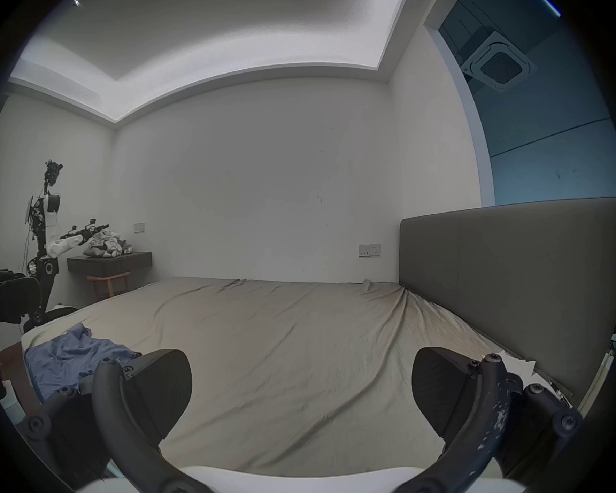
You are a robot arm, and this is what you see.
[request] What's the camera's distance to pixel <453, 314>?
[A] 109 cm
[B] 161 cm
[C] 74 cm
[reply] C
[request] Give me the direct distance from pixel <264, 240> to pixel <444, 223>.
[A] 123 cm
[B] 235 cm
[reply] A
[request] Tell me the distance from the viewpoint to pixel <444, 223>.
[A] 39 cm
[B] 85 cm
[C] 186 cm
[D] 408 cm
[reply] B
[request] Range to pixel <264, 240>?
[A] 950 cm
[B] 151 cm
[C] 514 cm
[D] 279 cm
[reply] B
